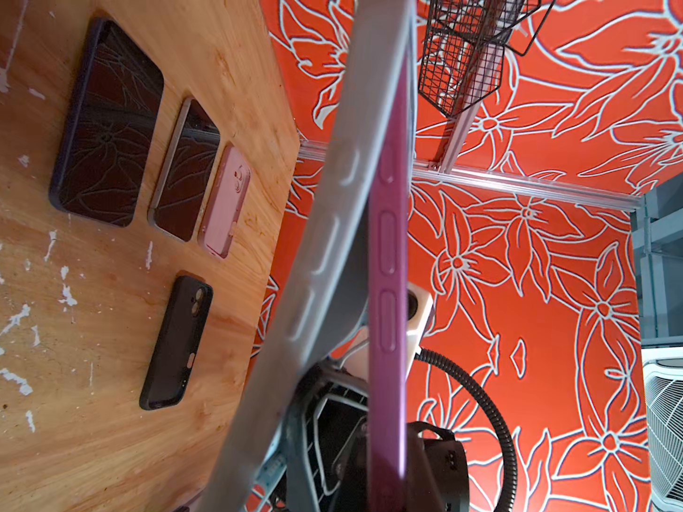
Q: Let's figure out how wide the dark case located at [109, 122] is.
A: ~7 cm
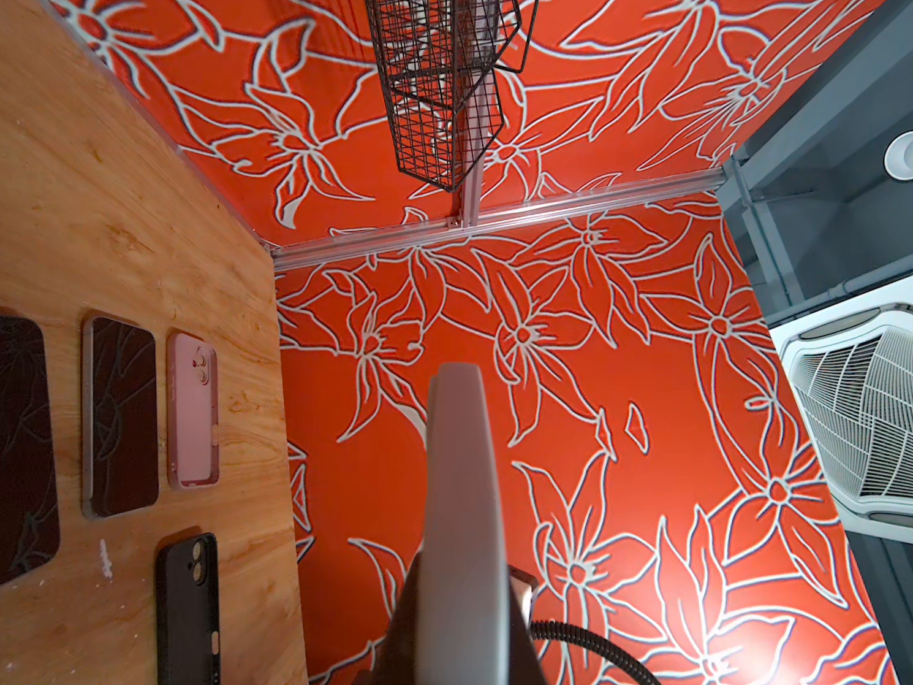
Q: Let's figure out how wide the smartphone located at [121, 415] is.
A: ~6 cm
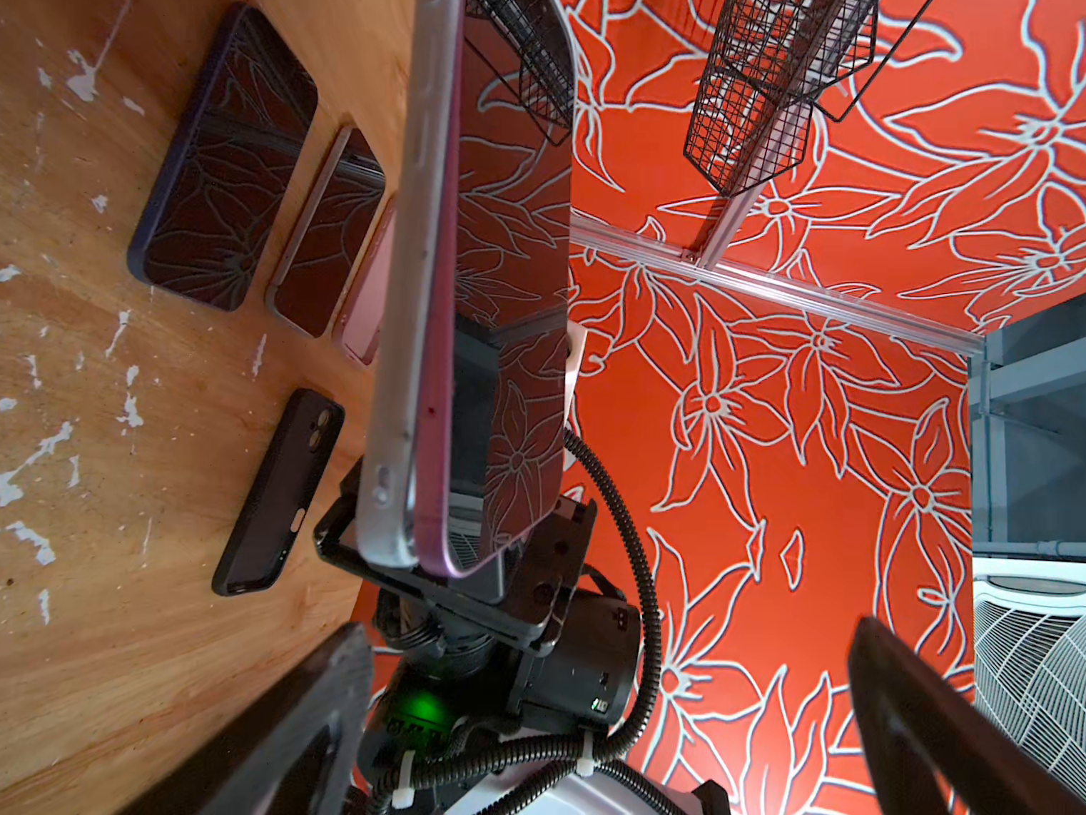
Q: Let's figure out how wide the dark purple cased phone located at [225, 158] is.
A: ~7 cm
